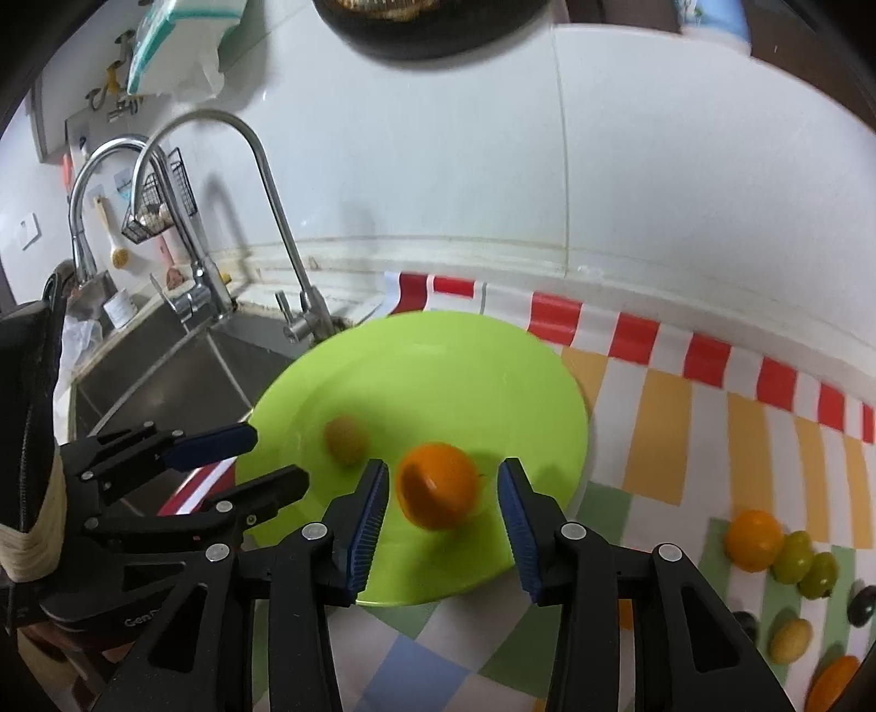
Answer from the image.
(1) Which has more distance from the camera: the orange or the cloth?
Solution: cloth
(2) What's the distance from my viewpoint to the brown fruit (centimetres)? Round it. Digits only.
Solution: 19
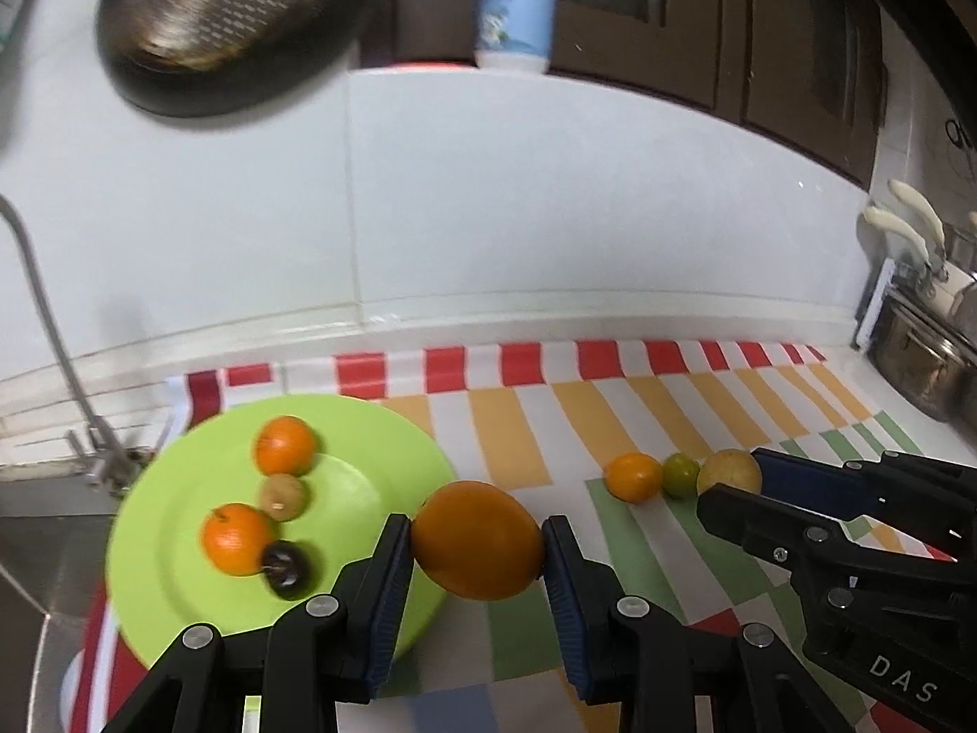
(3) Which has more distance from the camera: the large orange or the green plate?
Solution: green plate
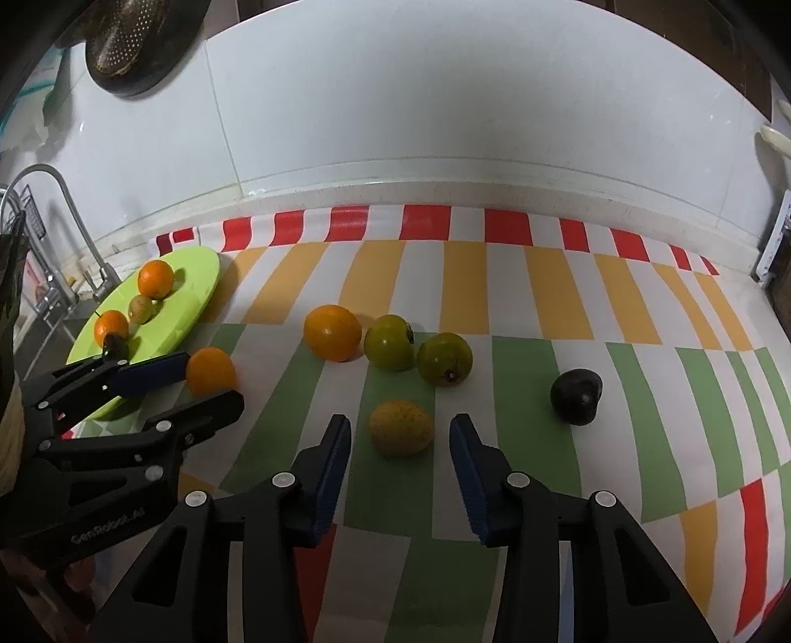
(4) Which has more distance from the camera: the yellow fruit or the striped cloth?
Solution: striped cloth
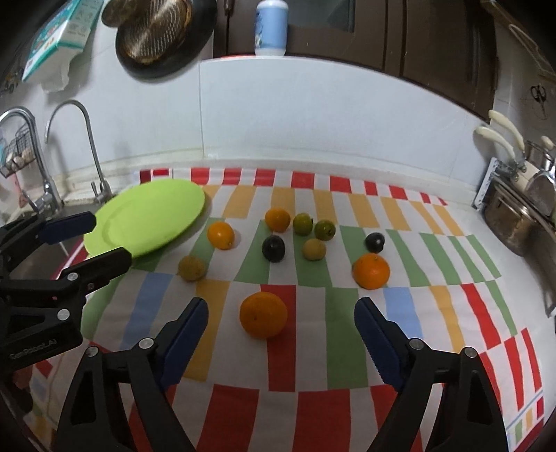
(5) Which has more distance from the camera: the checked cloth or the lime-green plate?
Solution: lime-green plate
